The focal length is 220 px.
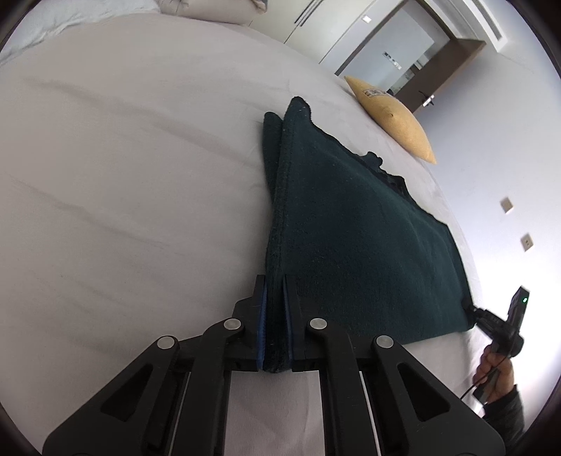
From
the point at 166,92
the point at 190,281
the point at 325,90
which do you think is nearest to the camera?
the point at 190,281

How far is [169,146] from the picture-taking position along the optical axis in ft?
0.460

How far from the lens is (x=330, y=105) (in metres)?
0.437

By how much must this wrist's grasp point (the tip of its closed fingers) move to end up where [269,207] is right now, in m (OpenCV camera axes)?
(-0.003, -0.049, 0.030)

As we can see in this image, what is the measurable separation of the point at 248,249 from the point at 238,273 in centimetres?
1.8

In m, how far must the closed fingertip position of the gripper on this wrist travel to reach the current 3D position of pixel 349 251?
0.072

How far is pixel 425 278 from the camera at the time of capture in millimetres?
213

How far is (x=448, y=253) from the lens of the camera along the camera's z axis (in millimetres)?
317

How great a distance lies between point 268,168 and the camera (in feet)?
0.608

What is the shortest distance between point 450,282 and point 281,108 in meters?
0.378

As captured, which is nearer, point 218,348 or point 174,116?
point 218,348

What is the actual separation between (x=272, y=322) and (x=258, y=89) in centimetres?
31.0

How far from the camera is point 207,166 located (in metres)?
0.149

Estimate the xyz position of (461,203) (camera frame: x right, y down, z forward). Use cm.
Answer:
(151.7, -18.5, 127.6)

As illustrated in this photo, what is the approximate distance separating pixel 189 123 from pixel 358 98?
0.860 metres

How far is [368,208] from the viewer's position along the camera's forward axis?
21.4 cm

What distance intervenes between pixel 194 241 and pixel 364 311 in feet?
0.423

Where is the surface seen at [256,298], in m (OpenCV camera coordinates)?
(-0.008, 0.032, 0.095)

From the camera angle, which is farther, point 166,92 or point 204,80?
point 204,80

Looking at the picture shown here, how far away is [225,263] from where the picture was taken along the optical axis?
118 mm

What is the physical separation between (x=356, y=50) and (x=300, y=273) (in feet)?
9.338

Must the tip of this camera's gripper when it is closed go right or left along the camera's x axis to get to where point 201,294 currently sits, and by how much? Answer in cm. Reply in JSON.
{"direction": "left", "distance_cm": 3.7}

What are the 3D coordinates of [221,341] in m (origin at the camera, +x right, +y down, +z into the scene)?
(-0.018, 0.039, 0.066)

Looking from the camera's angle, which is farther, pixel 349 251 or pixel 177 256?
pixel 349 251

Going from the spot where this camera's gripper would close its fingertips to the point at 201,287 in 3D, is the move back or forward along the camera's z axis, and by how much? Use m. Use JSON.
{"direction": "back", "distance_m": 0.027}

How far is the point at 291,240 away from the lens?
0.493ft

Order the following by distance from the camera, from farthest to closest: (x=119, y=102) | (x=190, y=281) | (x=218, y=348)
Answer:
(x=119, y=102) → (x=190, y=281) → (x=218, y=348)
